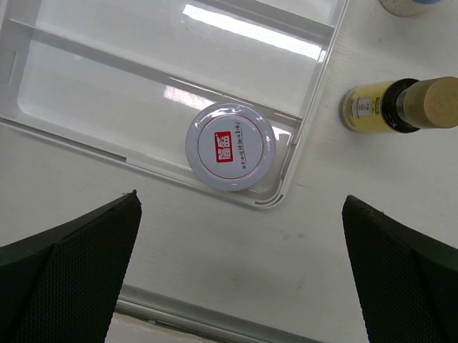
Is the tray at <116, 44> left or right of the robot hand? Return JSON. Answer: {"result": "left"}
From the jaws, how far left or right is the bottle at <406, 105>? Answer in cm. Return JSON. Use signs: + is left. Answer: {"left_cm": -9.5}
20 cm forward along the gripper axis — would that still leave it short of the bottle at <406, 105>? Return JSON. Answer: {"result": false}
